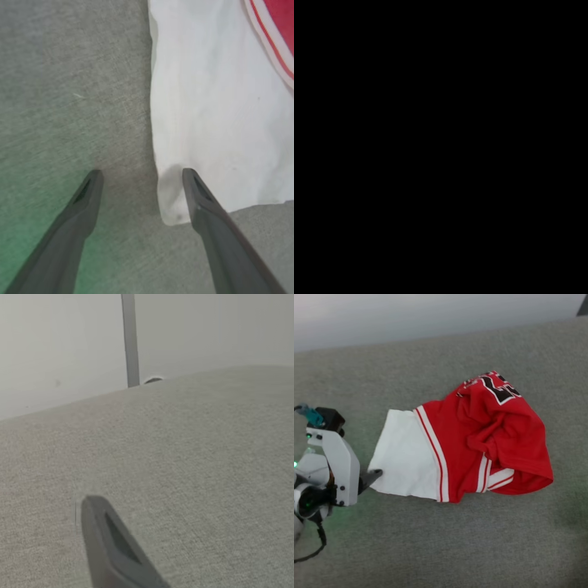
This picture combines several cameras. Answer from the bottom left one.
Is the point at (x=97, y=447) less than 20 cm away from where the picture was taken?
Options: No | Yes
No
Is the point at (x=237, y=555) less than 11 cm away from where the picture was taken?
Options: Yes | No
No
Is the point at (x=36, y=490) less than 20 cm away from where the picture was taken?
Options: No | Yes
No
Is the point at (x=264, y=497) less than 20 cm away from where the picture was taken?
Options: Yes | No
No
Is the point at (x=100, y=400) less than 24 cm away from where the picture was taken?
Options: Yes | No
No
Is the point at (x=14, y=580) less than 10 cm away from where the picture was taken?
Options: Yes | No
No
